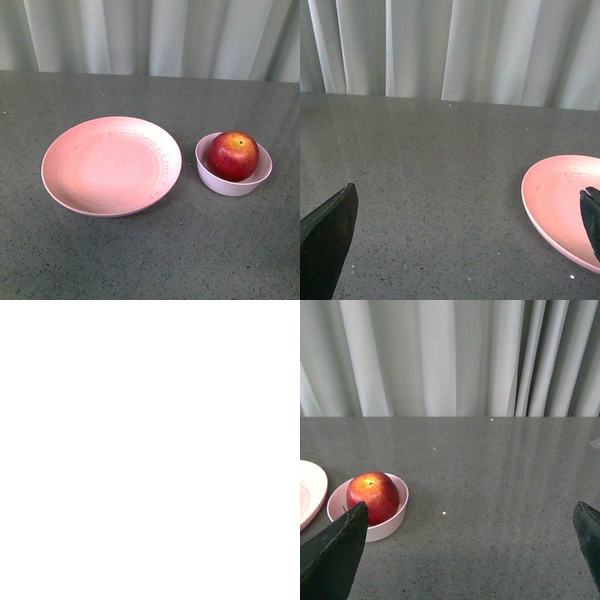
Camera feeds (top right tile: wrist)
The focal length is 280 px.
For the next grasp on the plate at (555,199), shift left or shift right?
Right

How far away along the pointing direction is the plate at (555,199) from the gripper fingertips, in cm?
24.4cm

